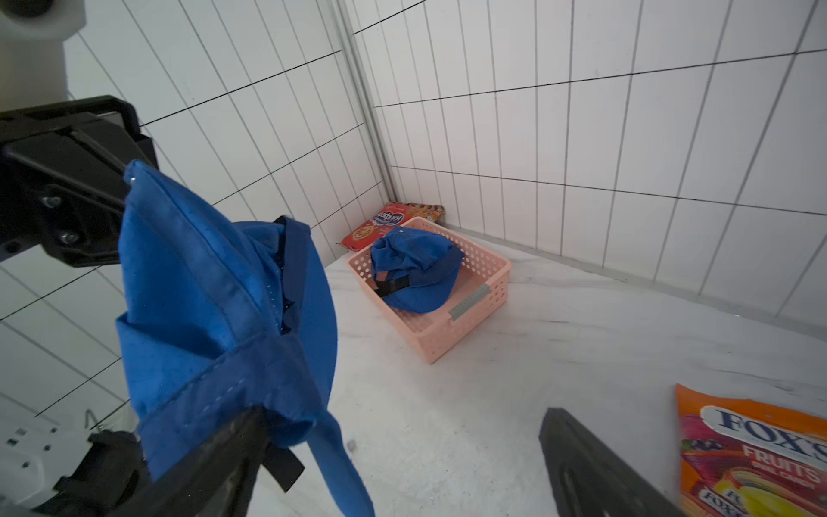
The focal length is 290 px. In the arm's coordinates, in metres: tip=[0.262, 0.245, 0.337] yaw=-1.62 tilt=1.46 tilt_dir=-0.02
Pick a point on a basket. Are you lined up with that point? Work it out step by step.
Basket: pixel (447, 340)
Spot straight below the gripper: below the image
Error right in the image ≈ -0.001 m
Error up in the image ≈ 0.281 m
Image right, in the arm's axes = (cos(yaw), sin(yaw)) = (cos(-1.62), sin(-1.62)) = (-0.049, -0.999)
Image up, in the arm's axes = (-sin(yaw), cos(yaw)) = (0.999, -0.049)
Move = error right * image right + error up * image up = -0.001 * (-0.049, -0.999) + 0.281 * (0.999, -0.049) = (0.281, -0.013) m
New position = tip + move = (0.262, 0.245) + (0.281, -0.013) = (0.543, 0.232) m
Length of the move = sqrt(0.281^2 + (-0.013)^2) = 0.281 m
Lined up (within 0.02 m)? 0.281 >= 0.02, so no
